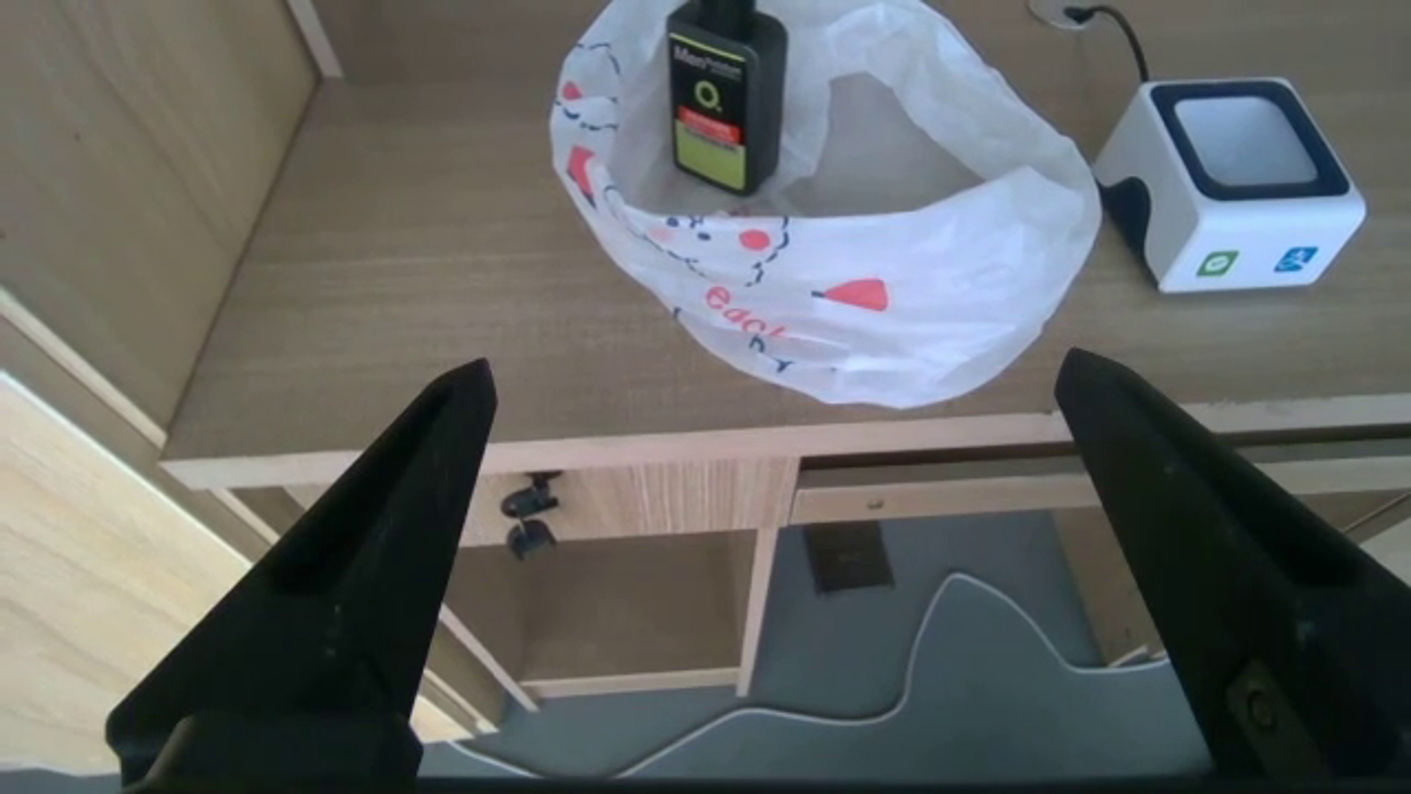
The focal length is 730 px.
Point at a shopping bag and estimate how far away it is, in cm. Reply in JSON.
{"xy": [885, 287], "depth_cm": 29.1}
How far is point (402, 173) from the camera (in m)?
0.468
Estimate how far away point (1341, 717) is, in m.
0.071
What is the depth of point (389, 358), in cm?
38.5
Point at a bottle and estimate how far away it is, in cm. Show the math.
Position in the image: (724, 89)
Opposite edges: (671, 99), (781, 99)
Apparent size = 781 − 671 = 110 px
Actual size ≈ 6.5 cm
Depth = focal length × actual size ÷ apparent size = 730 × 6.5 ÷ 110 = 43.1 cm
